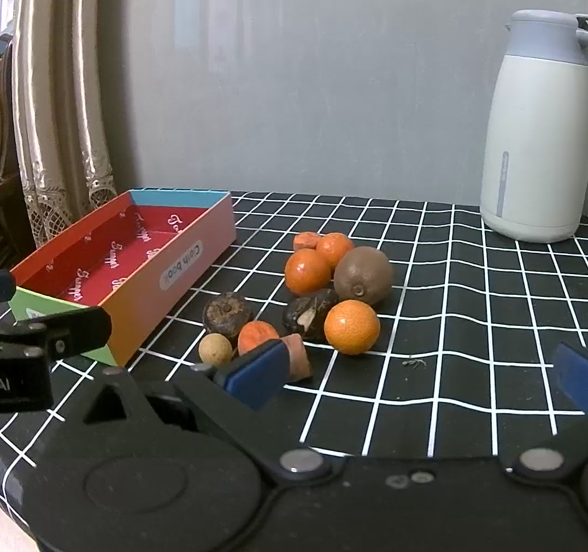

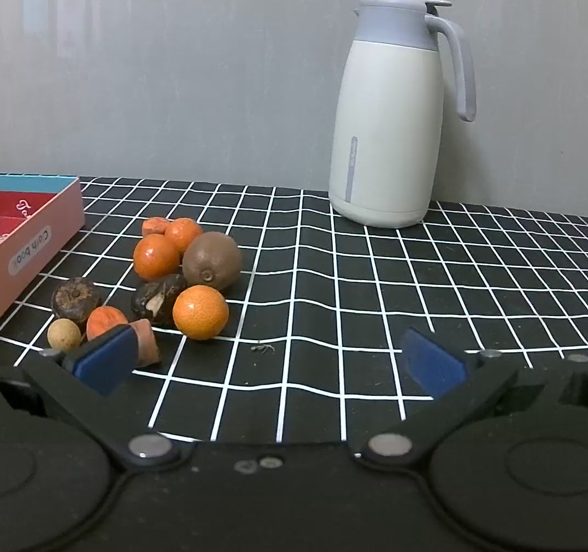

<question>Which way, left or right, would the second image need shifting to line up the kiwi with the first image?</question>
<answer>right</answer>
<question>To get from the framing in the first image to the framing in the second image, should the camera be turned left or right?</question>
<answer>right</answer>
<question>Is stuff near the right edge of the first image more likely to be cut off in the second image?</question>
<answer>no</answer>
